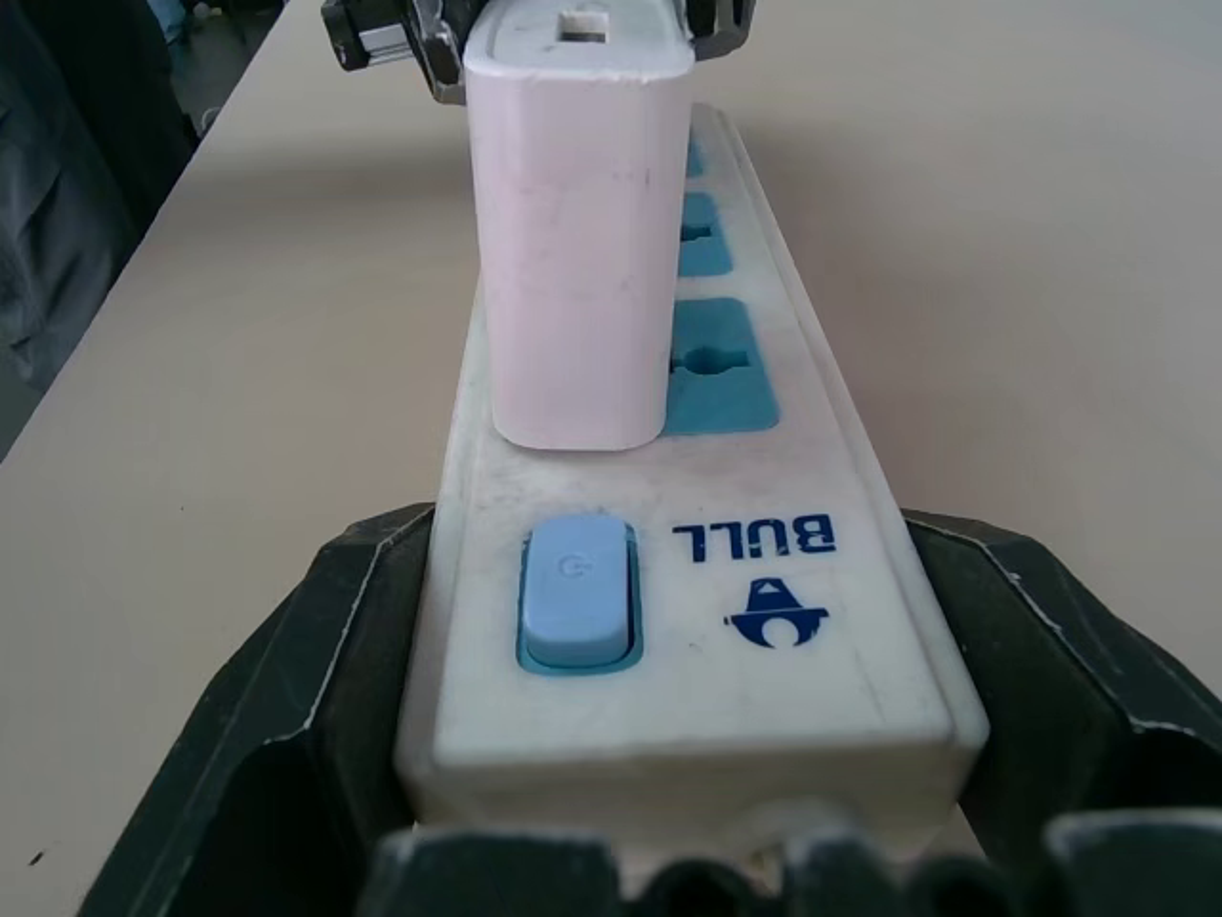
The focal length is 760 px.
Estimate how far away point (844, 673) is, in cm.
7.1
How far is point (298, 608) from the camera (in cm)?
6.9
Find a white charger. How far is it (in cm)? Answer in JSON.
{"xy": [575, 230], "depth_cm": 7.8}
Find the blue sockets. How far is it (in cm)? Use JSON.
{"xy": [724, 365], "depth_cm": 10.8}
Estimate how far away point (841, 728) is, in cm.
6.8
